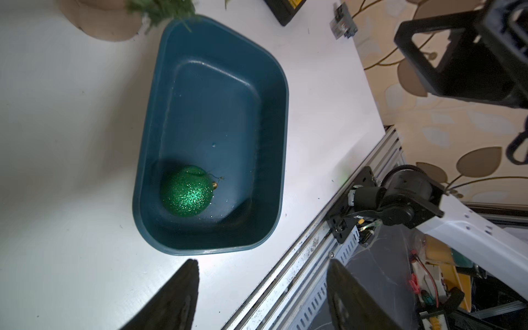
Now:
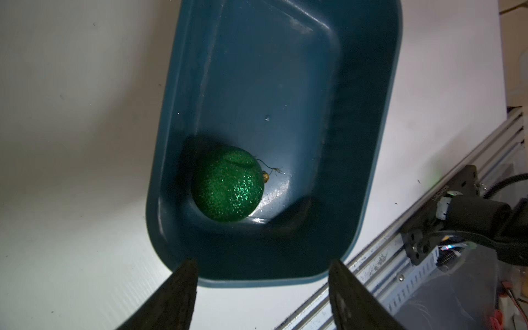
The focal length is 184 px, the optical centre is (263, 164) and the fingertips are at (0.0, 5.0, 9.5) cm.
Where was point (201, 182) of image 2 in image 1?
[167, 188]
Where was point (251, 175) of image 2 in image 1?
[202, 180]
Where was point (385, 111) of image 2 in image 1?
[285, 134]
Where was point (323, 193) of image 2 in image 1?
[259, 193]
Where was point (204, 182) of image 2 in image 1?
[169, 187]
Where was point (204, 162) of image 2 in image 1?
[169, 176]
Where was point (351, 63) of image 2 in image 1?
[266, 106]
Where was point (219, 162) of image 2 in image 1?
[179, 174]
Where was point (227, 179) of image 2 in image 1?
[185, 184]
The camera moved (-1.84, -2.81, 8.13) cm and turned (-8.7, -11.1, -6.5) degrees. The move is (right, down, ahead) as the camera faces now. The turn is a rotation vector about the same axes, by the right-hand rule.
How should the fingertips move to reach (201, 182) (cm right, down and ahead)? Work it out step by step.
Same point in image 1: (167, 188)
Lens distortion: small
Without the rotation = (167, 188) rotated by (8.7, 11.1, 6.5) degrees = (209, 151)
Shift in y = 151 - 182 = -31 px
Pixels from centre = 151 - 164 = -13 px
Depth = (focal length * move down - pixels from centre * move ahead) / shift = (184 * (-2.81) - (-13) * 8.13) / (-31) = (-517.04 - (-105.69)) / (-31) = -411.35 / (-31) = 13.3 cm
Right of the camera = (x - centre x) * depth / focal length = (201 - 263) * 13.3 / 184 = -4.5 cm
Down from the camera = (y - centre y) * depth / focal length = (182 - 164) * 13.3 / 184 = 1.3 cm
From the fingertips = (right, down, depth) - fingertips = (-4.5, 1.3, 13.3) - (0.0, 5.0, 9.5) = (-4.5, -3.7, 3.8) cm
Between the fingers? no
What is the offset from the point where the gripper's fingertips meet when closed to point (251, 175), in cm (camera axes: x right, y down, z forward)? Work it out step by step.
Same point in image 1: (202, 180)
Lens distortion: small
Without the rotation = (202, 180) rotated by (8.7, 11.1, 6.5) degrees = (240, 147)
Shift in y = 147 - 175 = -28 px
Pixels from centre = 147 - 164 = -17 px
Depth = (focal length * move down - pixels from centre * move ahead) / shift = (184 * (-2.81) - (-17) * 8.13) / (-28) = (-517.04 - (-138.21)) / (-28) = -378.83 / (-28) = 13.5 cm
Right of the camera = (x - centre x) * depth / focal length = (251 - 263) * 13.5 / 184 = -0.9 cm
Down from the camera = (y - centre y) * depth / focal length = (175 - 164) * 13.5 / 184 = 0.8 cm
From the fingertips = (right, down, depth) - fingertips = (-0.9, 0.8, 13.5) - (0.0, 5.0, 9.5) = (-0.9, -4.2, 4.0) cm
Between the fingers? no
